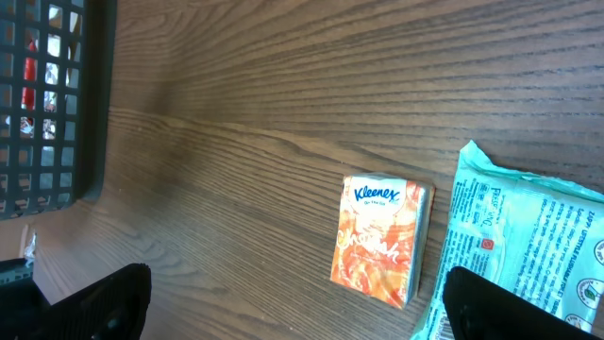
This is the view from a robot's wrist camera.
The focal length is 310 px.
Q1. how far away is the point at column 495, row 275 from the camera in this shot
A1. That's 151 millimeters.

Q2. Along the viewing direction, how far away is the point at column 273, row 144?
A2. Approximately 268 millimeters.

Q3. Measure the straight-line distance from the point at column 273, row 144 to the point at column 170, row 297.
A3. My estimate is 239 millimeters.

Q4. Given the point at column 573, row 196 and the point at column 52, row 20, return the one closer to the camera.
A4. The point at column 573, row 196 is nearer the lens.

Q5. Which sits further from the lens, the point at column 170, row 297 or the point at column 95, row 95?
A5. The point at column 95, row 95 is further.

